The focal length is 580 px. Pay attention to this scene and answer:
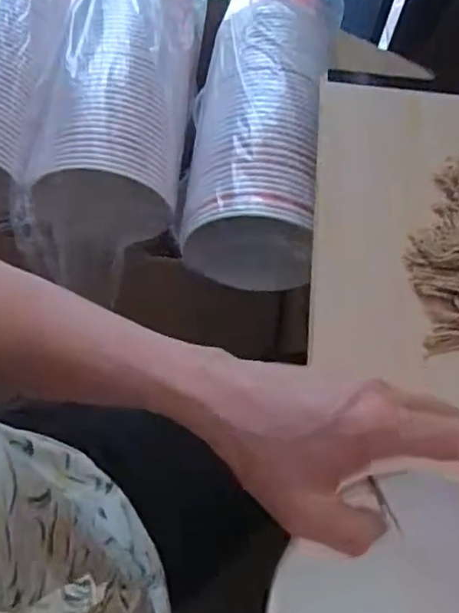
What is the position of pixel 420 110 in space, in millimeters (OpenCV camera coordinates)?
(205, -211, 607)

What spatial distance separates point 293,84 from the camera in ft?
2.175

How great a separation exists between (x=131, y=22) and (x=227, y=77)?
13.9 cm

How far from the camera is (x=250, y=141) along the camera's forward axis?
0.629 m

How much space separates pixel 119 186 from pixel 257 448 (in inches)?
17.52

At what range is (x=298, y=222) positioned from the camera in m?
0.595

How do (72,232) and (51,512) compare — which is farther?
(72,232)

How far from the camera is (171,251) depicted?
76.0 cm

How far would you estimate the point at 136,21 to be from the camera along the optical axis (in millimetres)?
687

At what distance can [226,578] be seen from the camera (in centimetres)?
68.4

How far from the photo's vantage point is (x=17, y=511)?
0.269 m

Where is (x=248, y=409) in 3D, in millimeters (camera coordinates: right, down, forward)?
(9, 49, 286)

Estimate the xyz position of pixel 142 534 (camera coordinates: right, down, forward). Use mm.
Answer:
(-73, 191, 508)

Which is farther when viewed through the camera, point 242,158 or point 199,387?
point 242,158

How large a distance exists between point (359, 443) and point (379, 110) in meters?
0.438

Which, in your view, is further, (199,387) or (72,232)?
(72,232)

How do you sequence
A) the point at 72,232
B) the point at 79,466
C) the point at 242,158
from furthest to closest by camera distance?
the point at 72,232
the point at 242,158
the point at 79,466

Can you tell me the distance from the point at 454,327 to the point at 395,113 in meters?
0.249

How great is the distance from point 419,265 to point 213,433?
12.11 inches

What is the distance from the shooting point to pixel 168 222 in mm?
725

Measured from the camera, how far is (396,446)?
291mm

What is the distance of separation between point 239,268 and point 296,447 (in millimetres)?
443

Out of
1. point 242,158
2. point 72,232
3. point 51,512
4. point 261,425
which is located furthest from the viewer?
point 72,232
